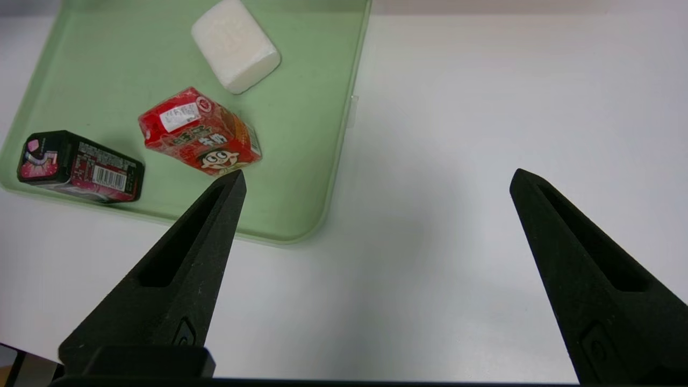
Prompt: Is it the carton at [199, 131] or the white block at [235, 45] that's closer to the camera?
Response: the carton

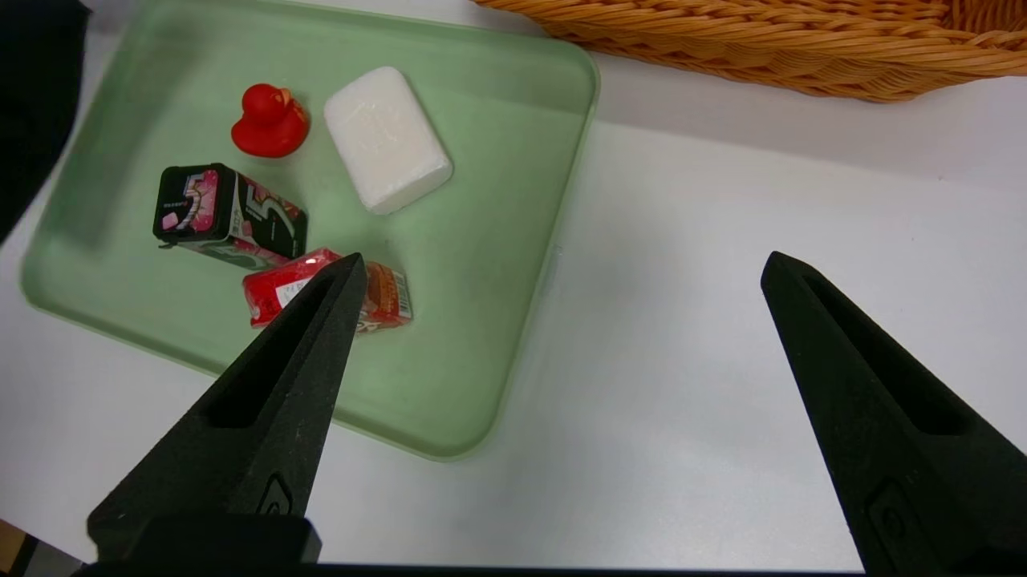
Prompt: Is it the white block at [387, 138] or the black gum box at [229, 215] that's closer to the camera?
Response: the black gum box

